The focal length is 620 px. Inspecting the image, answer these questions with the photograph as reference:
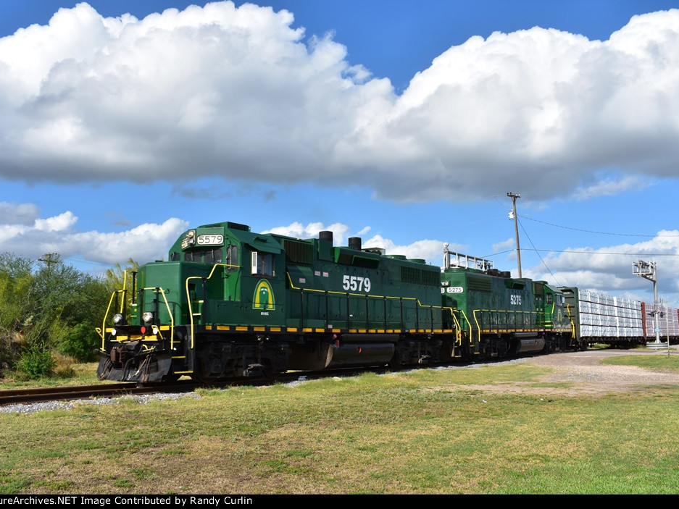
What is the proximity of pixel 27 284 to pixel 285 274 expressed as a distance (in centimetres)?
1266

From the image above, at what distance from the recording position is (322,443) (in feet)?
27.1

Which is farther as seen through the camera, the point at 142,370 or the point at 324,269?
the point at 324,269

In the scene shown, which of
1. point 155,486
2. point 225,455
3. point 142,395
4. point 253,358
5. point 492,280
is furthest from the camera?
point 492,280

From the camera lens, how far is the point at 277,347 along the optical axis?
16866 mm

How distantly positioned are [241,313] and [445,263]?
51.0 feet

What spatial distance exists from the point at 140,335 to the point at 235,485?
29.0 ft

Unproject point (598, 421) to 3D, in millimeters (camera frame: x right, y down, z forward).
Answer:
(4182, 2708, 10006)

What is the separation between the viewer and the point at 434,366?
79.6 ft

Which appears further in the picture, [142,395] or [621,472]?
[142,395]

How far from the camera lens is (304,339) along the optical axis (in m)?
18.2

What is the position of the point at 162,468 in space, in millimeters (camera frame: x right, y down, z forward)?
(-1956, 2366, 6821)

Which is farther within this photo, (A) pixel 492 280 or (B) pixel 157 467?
(A) pixel 492 280

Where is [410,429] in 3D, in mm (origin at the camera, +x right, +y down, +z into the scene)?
(1074, 2655, 9349)

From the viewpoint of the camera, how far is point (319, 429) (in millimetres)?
9303

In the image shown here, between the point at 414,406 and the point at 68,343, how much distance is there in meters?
18.6

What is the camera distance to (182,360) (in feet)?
47.3

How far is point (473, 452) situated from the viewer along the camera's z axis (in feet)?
25.3

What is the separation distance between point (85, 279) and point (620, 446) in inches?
1183

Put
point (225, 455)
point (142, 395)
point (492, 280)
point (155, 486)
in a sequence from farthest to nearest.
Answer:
point (492, 280) > point (142, 395) > point (225, 455) > point (155, 486)

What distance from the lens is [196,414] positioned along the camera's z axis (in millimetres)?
10432

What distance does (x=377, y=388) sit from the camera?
14848 millimetres

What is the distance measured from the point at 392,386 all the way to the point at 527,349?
18091mm
